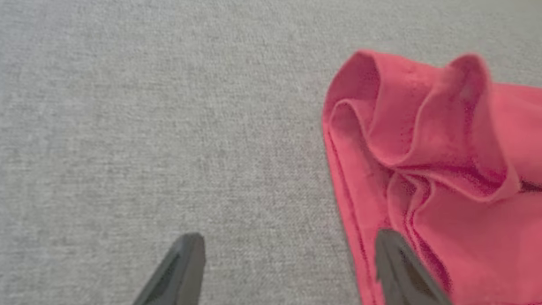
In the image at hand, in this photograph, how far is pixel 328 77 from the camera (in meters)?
0.19

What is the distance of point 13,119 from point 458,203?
144 mm

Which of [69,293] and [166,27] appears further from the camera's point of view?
[166,27]

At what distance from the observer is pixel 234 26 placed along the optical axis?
0.21m

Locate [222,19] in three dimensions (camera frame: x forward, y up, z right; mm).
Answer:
(213, 62, -22)

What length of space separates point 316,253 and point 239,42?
0.362ft

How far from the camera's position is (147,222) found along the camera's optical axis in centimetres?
12.4

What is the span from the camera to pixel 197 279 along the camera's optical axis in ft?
0.30

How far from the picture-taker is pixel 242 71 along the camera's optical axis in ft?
0.60

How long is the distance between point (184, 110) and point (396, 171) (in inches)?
3.06

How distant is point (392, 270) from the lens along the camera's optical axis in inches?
3.47

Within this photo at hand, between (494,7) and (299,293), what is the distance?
285 millimetres

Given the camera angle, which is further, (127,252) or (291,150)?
(291,150)

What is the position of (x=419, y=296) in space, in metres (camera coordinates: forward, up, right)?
(0.080, -0.028, 0.029)

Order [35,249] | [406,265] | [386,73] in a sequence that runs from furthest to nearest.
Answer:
[386,73] > [35,249] > [406,265]

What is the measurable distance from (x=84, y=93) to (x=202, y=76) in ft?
0.14

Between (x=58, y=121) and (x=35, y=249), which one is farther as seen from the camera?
(x=58, y=121)

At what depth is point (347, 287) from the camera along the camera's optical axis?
4.74 inches

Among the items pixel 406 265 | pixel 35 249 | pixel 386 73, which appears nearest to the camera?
pixel 406 265

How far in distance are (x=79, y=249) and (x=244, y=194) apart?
0.164 feet

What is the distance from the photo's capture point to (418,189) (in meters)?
0.13

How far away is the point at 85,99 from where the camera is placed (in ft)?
0.51

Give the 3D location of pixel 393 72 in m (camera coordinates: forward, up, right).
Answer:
(0.140, 0.025, 0.039)
